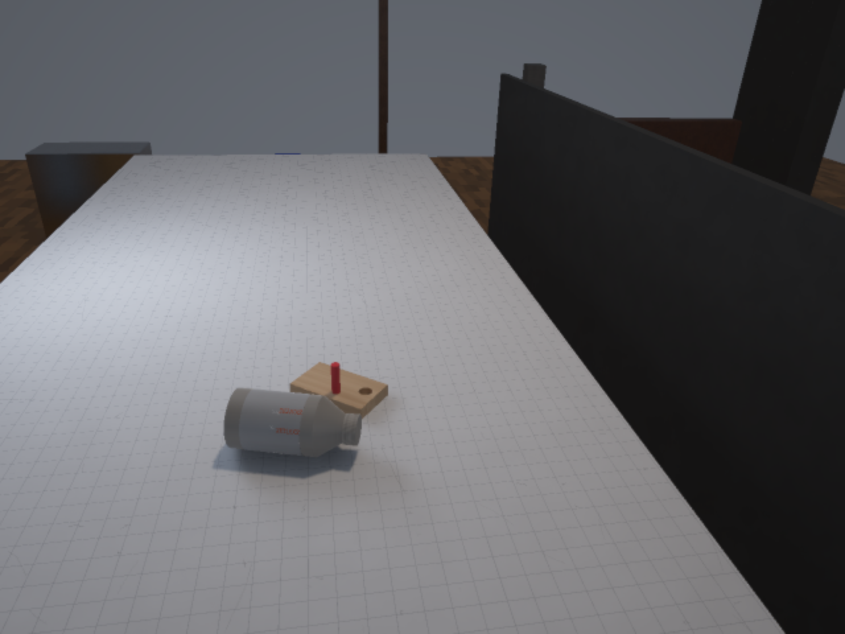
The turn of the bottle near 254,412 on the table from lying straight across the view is 7°.
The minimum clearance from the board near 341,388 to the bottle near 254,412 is 0.035 meters.
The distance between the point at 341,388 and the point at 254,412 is 0.127 meters.
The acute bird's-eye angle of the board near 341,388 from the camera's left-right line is 29°.
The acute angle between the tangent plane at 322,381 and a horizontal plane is 0°.
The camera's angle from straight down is 63°.
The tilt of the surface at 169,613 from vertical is 90°.
